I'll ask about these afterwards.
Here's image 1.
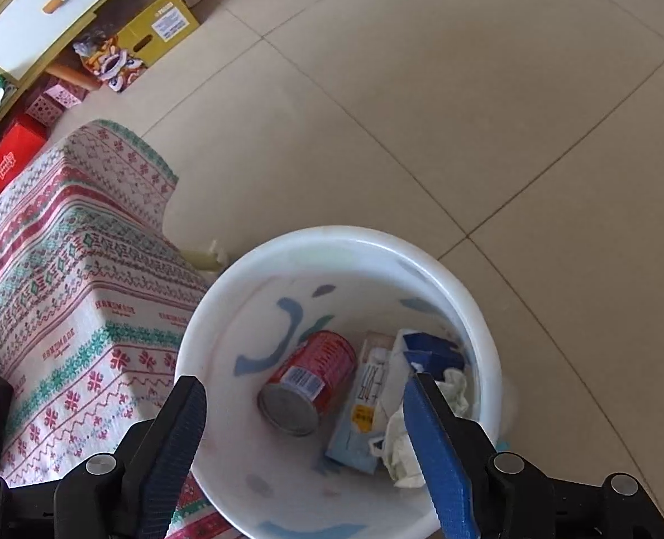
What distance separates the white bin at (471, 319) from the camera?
179 mm.
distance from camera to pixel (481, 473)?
74 mm.
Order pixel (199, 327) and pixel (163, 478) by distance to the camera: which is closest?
Pixel (163, 478).
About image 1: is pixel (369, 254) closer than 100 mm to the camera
No.
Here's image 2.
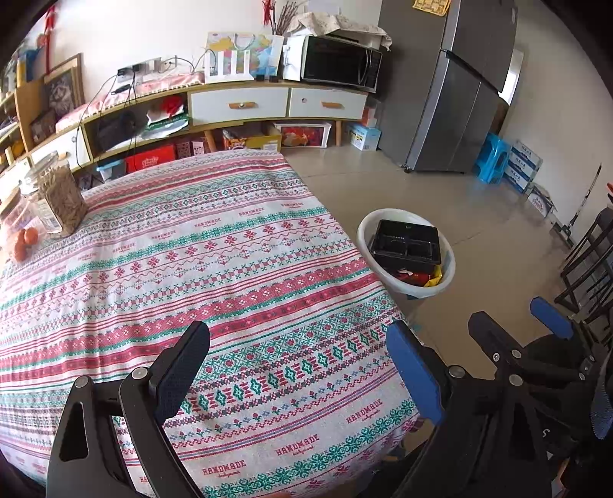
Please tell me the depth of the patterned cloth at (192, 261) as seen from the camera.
306 mm.
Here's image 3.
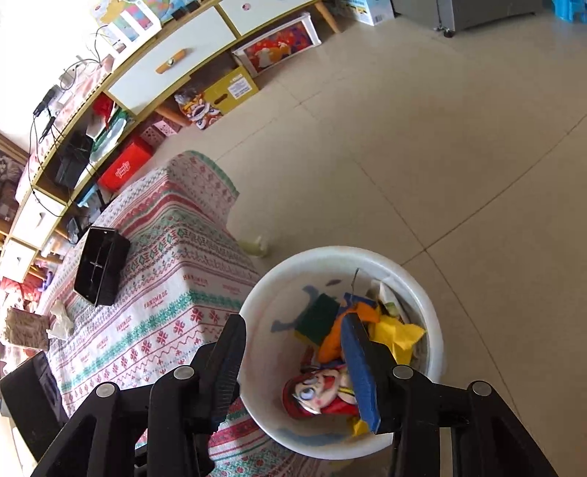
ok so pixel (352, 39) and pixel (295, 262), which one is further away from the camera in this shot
Pixel (352, 39).
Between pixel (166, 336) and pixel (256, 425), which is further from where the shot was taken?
Pixel (166, 336).
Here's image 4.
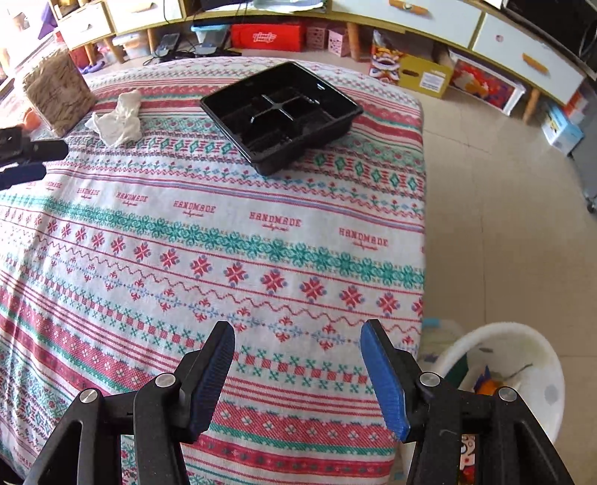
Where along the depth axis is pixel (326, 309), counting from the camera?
182 mm.
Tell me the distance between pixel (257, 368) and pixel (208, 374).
97 mm.
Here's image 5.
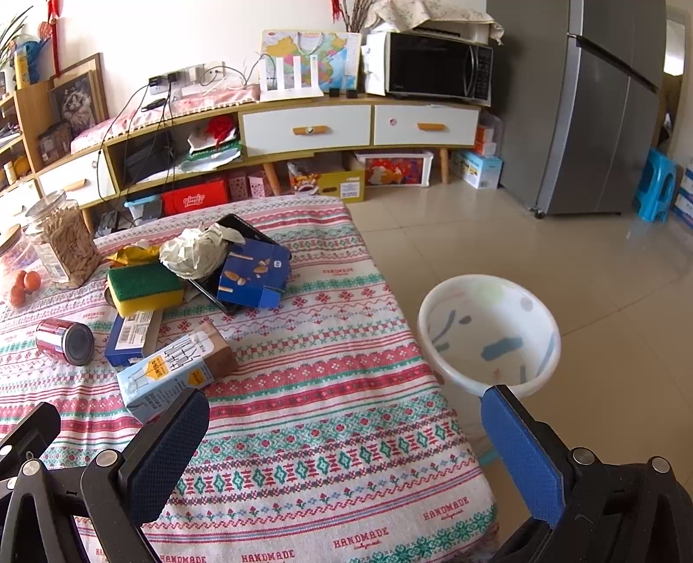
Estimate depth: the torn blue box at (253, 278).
343 mm.
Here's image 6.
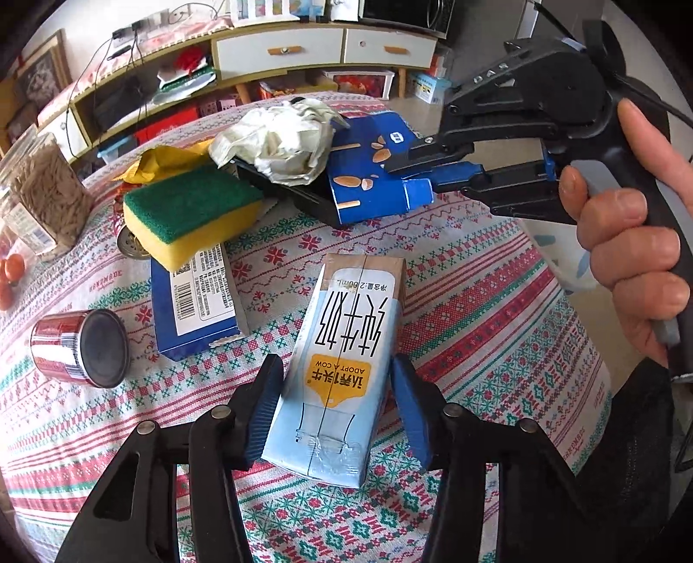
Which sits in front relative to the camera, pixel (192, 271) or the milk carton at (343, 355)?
The milk carton at (343, 355).
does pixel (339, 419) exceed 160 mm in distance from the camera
No.
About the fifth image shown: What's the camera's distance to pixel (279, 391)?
284 mm.
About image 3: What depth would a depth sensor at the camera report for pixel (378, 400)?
63 mm.
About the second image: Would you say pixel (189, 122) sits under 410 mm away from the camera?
No.
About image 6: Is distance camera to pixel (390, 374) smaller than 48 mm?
No.
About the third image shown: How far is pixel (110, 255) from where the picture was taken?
293 mm.
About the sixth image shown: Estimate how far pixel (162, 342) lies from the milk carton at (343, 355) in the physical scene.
116 mm.
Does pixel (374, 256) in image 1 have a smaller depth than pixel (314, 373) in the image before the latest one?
Yes.
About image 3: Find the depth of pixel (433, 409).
53 mm.
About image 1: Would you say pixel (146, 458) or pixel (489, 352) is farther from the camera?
Pixel (489, 352).
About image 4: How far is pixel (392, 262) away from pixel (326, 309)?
66 mm.
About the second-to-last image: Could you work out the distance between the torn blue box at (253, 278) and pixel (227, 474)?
227 mm.
